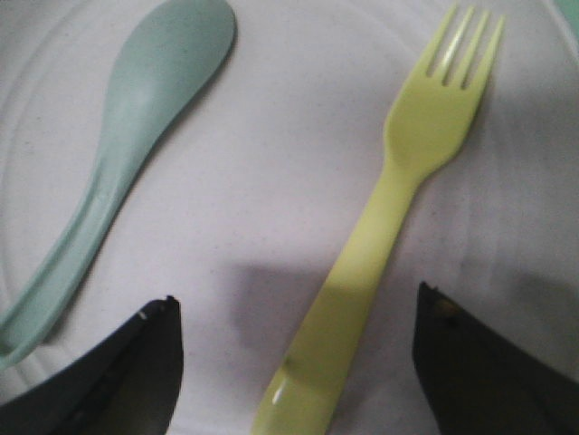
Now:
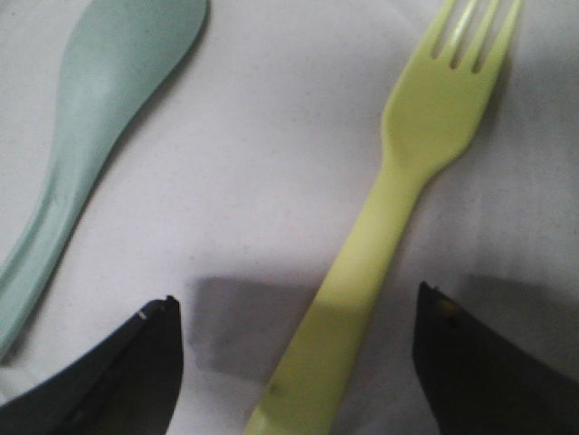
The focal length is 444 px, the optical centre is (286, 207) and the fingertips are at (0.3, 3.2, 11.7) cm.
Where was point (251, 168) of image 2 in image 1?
[269, 169]
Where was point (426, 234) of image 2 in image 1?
[422, 228]
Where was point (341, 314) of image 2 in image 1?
[347, 297]
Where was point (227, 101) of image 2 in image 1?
[250, 112]
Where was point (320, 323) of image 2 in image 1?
[329, 305]
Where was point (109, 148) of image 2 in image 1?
[147, 150]
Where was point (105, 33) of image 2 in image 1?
[149, 52]
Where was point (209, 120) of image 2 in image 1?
[234, 128]
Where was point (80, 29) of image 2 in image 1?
[127, 49]
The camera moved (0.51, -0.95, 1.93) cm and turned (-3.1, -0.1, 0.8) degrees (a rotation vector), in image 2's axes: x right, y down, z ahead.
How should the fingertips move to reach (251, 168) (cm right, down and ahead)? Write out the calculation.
Match in image 1: (269, 169)
Lens distortion: small
Corrected for the turn = (269, 169) rotated by (3.1, 0.1, -0.8) degrees = (269, 145)
Shift in y = 145 - 168 = -23 px
Pixels from centre = 145 - 207 = -62 px
Depth = (focal length * move down - pixels from centre * move ahead) / shift = (444 * (-0.95) - (-62) * 1.93) / (-23) = (-421.8 - (-119.66)) / (-23) = -302.14 / (-23) = 13.1 cm
Right of the camera = (x - centre x) * depth / focal length = (251 - 286) * 13.1 / 444 = -1.0 cm
Down from the camera = (y - centre y) * depth / focal length = (168 - 207) * 13.1 / 444 = -1.2 cm
Offset = (right, down, depth) - fingertips = (-1.0, -1.2, 13.1) - (0.3, 3.2, 11.7) = (-1.3, -4.4, 1.4) cm
If I closed now, would that point be between the fingertips? no
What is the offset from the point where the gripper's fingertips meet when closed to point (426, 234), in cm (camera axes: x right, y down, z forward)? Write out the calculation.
Match in image 1: (422, 228)
Lens distortion: small
Corrected for the turn = (422, 228) rotated by (3.1, 0.1, -0.8) degrees = (423, 202)
Shift in y = 202 - 234 = -32 px
Pixels from centre = 202 - 207 = -5 px
Depth = (focal length * move down - pixels from centre * move ahead) / shift = (444 * (-0.95) - (-5) * 1.93) / (-32) = (-421.8 - (-9.65)) / (-32) = -412.15 / (-32) = 12.9 cm
Right of the camera = (x - centre x) * depth / focal length = (426 - 286) * 12.9 / 444 = 4.1 cm
Down from the camera = (y - centre y) * depth / focal length = (234 - 207) * 12.9 / 444 = 0.8 cm
Offset = (right, down, depth) - fingertips = (4.1, 0.8, 12.9) - (0.3, 3.2, 11.7) = (3.8, -2.4, 1.2) cm
If I closed now, would that point be between the fingertips? no
